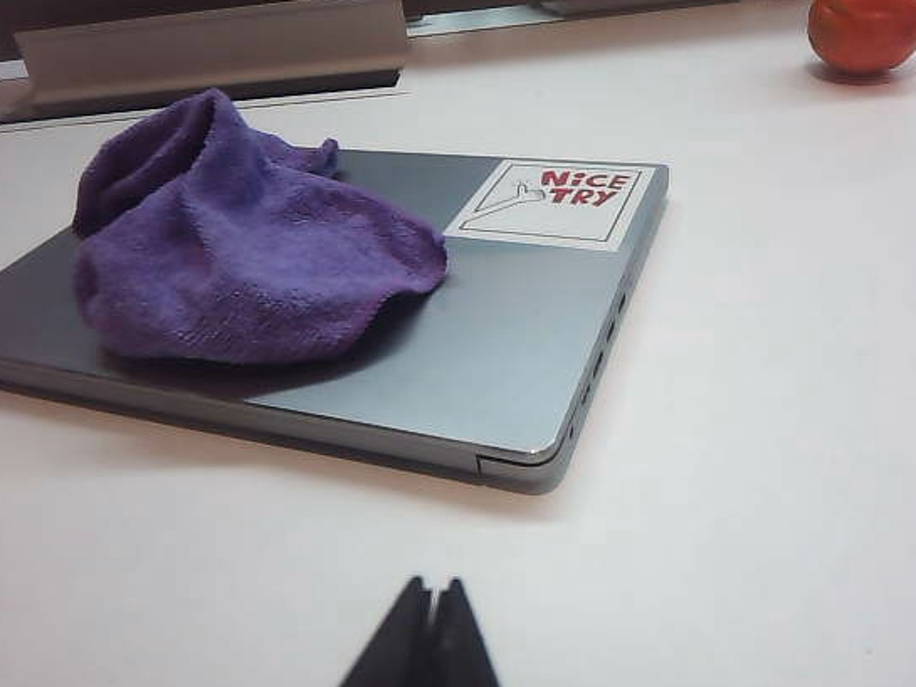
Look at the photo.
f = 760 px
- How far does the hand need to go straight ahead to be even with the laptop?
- 17.4 centimeters
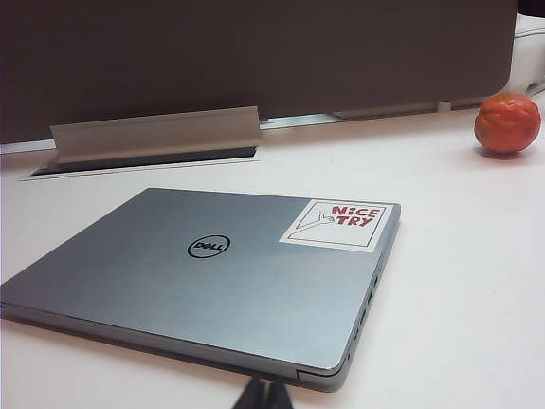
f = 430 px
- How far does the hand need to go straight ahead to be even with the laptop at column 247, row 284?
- 21.0 centimeters
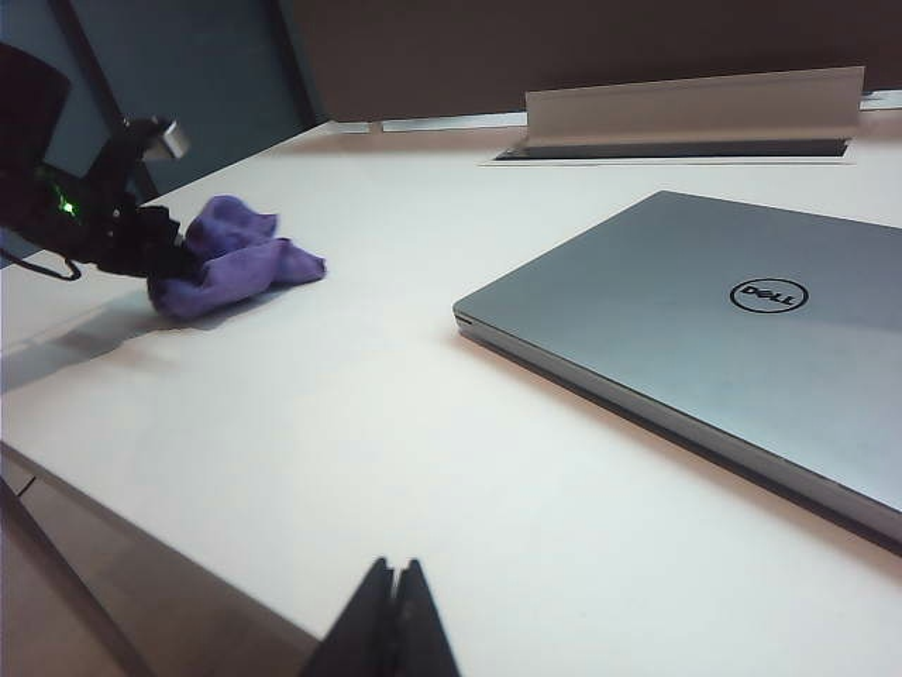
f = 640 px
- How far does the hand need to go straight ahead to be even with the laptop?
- 24.2 centimeters
